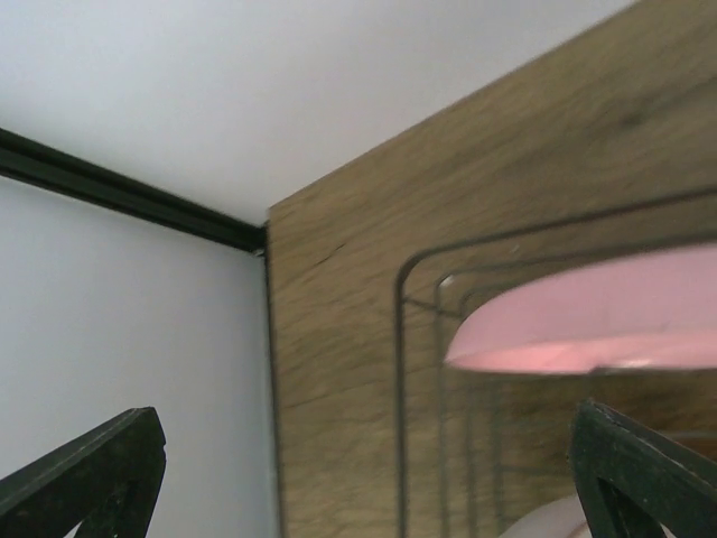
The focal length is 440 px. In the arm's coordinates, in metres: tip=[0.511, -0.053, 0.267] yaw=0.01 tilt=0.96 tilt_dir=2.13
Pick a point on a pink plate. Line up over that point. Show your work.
Pink plate: at (635, 311)
Spot straight below the gripper: (599, 425)
Offset right in the image ≈ 0.049 m
Offset up in the image ≈ 0.033 m
Image right, in the arm's axes = (cos(yaw), sin(yaw)) = (cos(0.01), sin(0.01)) = (1.000, 0.010)
Image up, in the arm's axes = (-sin(yaw), cos(yaw)) = (-0.010, 1.000)
Move = offset right × image right + offset up × image up = 0.049 × (1.000, 0.010) + 0.033 × (-0.010, 1.000) = (0.049, 0.033) m
Goal = tip + move = (0.511, -0.053) + (0.049, 0.033) = (0.560, -0.020) m
Length of the move = √(0.049² + 0.033²) = 0.059 m
Already lined up (within 0.02 m)? 0.059 ≥ 0.02, so no
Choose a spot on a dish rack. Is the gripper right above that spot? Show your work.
Dish rack: at (482, 437)
Spot straight below the gripper: (599, 425)
Offset right in the image ≈ -0.081 m
Offset up in the image ≈ -0.007 m
Image right, in the arm's axes = (cos(yaw), sin(yaw)) = (cos(0.01), sin(0.01)) = (1.000, 0.010)
Image up, in the arm's axes = (-sin(yaw), cos(yaw)) = (-0.010, 1.000)
Move = offset right × image right + offset up × image up = -0.081 × (1.000, 0.010) + (-0.007) × (-0.010, 1.000) = (-0.081, -0.008) m
Goal = tip + move = (0.511, -0.053) + (-0.081, -0.008) = (0.430, -0.061) m
Length of the move = √((-0.081)² + (-0.008)²) = 0.081 m
Lined up (within 0.02 m)? 0.081 ≥ 0.02, so no
